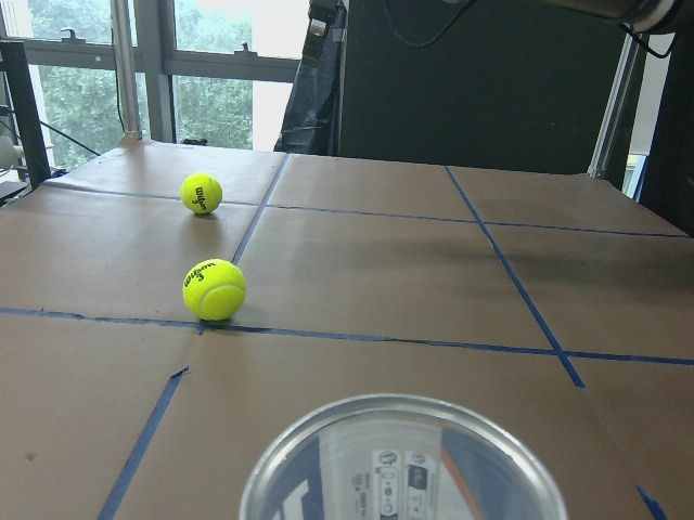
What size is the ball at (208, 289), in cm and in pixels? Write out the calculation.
Actual size ≈ 6.5 cm
Endpoints: (182, 289), (244, 289)
Size in the image = 244 - 182 = 62 px
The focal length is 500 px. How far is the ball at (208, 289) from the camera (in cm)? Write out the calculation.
Depth = focal length * actual size / size in the image = 500 * 6.5 / 62 = 52.4 cm
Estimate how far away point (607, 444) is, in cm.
43.9
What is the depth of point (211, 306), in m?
0.54
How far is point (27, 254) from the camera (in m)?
0.68
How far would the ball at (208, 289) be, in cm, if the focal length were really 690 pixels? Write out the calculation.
Depth = focal length * actual size / size in the image = 690 * 6.5 / 62 = 72.3 cm
